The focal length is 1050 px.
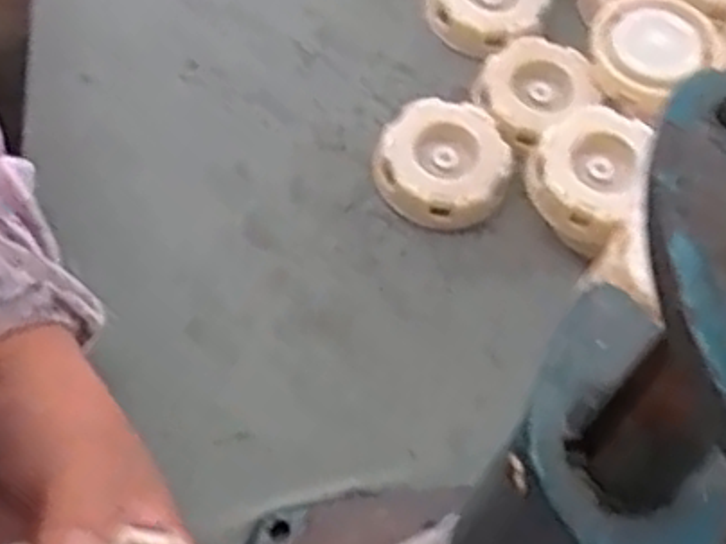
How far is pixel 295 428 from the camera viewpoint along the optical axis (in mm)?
437

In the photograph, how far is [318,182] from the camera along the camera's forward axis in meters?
0.493

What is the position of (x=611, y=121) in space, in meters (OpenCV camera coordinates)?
(0.115, -0.069, 0.475)

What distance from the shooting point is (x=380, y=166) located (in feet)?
1.608

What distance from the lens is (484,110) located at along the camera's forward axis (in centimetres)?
50.2

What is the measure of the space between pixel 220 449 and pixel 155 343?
55mm

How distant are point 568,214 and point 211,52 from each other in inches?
7.72

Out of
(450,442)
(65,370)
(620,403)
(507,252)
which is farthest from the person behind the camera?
(507,252)

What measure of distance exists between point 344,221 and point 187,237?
0.234 feet

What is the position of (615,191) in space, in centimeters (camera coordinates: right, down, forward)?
(11.2, -3.6, 46.0)

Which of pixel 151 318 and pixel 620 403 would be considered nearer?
pixel 620 403

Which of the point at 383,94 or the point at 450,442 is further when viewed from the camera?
the point at 383,94

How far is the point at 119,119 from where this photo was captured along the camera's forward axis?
50.2 centimetres

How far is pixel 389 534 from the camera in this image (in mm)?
389

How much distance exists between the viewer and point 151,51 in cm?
51.9

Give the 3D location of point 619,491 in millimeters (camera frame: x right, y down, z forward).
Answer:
(49, 42, 200)

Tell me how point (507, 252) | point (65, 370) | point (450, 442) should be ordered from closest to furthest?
point (65, 370) → point (450, 442) → point (507, 252)

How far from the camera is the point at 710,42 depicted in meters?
0.506

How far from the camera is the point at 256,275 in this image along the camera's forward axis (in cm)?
47.3

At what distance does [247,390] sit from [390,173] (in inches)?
4.76

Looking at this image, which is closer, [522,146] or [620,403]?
[620,403]

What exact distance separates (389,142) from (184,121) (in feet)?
0.327

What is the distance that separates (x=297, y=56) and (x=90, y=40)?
3.96 inches
